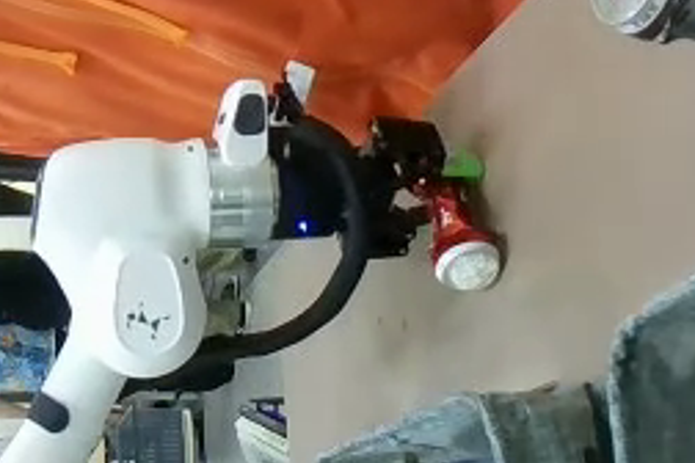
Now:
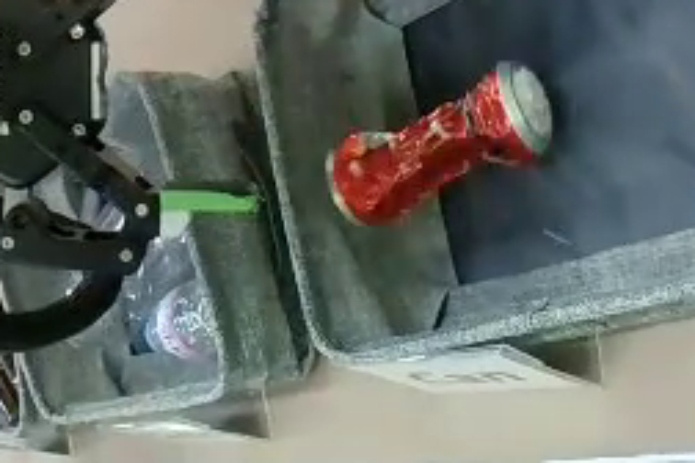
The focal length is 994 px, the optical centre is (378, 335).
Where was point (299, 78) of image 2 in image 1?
[657, 422]
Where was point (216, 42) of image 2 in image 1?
[573, 350]
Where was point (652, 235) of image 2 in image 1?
out of view
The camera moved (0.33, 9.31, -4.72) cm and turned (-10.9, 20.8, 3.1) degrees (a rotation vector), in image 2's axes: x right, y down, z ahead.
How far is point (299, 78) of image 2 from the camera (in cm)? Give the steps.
In image 1: (657, 422)
Lens distortion: too large to triangulate
Depth ≈ 55.6 cm
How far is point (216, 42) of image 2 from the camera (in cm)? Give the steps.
In image 1: (573, 350)
Lens distortion: too large to triangulate
Depth ≈ 71.1 cm
